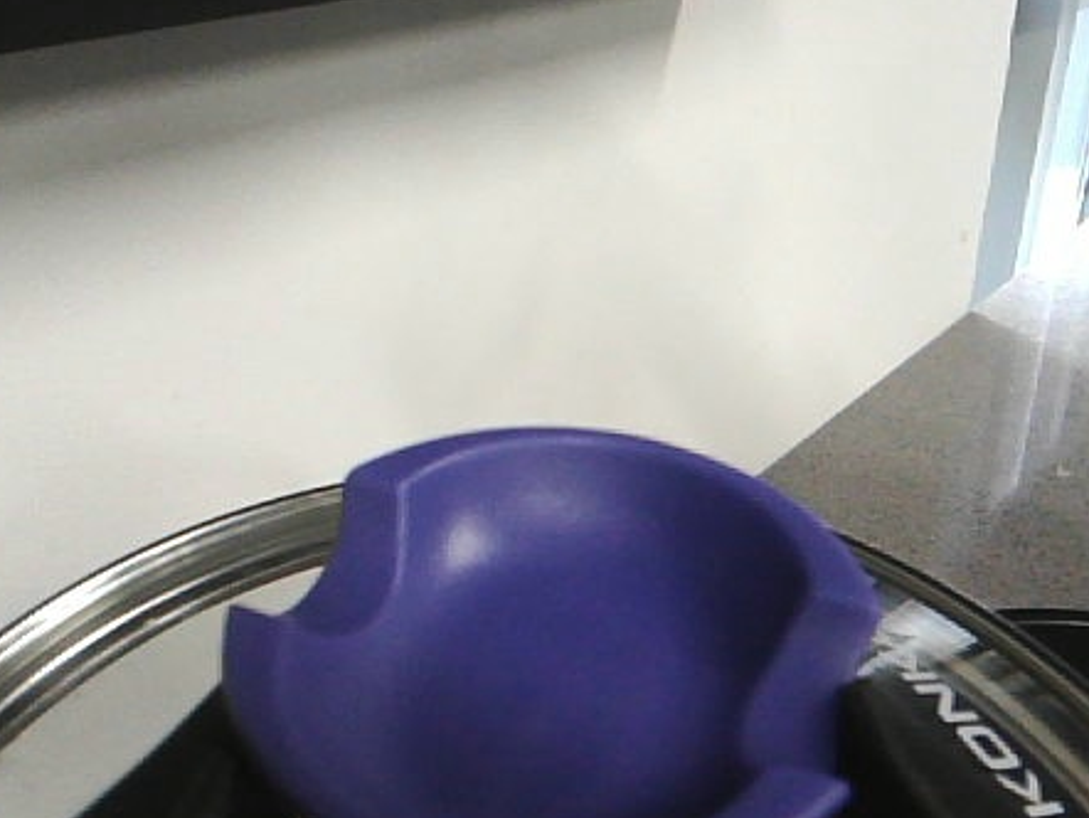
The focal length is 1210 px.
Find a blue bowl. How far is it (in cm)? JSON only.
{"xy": [565, 661], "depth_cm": 12.1}
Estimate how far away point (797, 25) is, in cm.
57.0
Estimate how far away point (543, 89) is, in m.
0.44
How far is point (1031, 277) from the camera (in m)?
0.92
